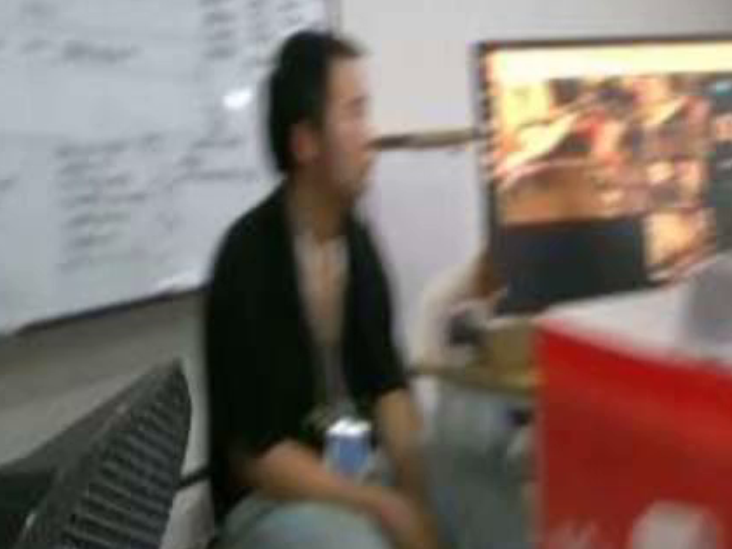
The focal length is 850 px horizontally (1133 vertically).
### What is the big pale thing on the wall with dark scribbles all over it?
It is a whiteboard with handwriting on it.

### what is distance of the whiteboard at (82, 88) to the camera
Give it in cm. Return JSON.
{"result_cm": 245}

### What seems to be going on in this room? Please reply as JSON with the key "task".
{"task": "a person is sitting and facing towards a lit screen"}

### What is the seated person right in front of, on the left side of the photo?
The whiteboard

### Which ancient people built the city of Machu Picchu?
The Inca

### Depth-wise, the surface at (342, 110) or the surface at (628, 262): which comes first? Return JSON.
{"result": "surface at (628, 262)"}

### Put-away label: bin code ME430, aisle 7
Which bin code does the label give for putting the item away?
ME430

